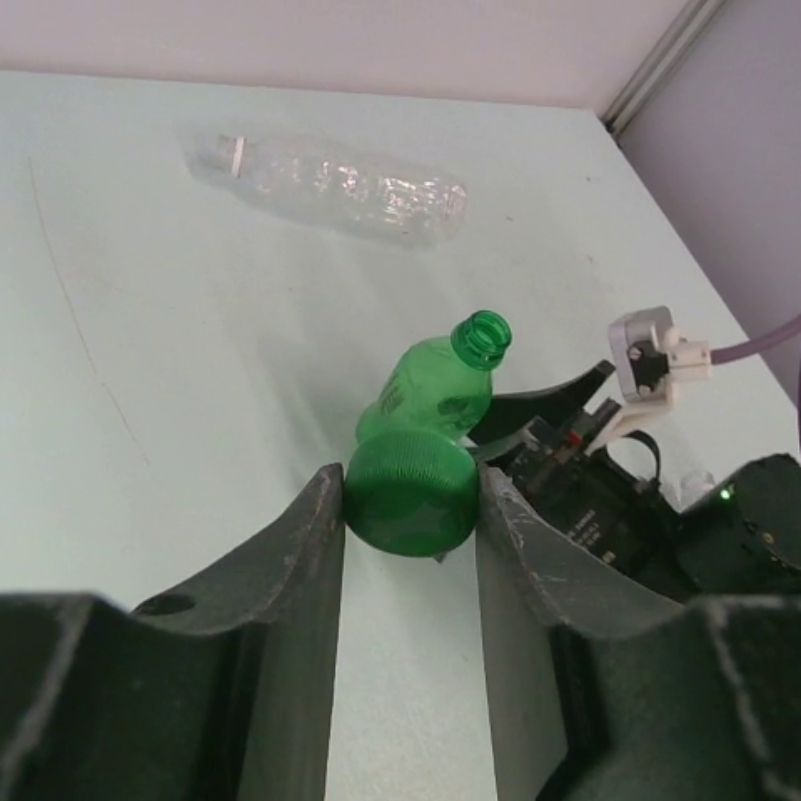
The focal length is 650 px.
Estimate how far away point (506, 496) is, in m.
0.13
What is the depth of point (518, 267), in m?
0.64
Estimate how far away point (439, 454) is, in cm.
13.7
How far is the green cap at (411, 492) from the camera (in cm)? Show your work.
Actual size: about 2.8 cm
Endpoints: (411, 429), (411, 554)
Size in the image = 554 - 429 = 125 px
Depth = focal length * actual size / size in the image = 650 * 2.8 / 125 = 14.6 cm
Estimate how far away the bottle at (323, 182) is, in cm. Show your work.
Actual size: about 22.0 cm
Endpoints: (208, 158), (463, 213)
Size in the image = sqrt((463 - 208)^2 + (213 - 158)^2) = 261 px
Depth = focal length * actual size / size in the image = 650 * 22.0 / 261 = 54.8 cm
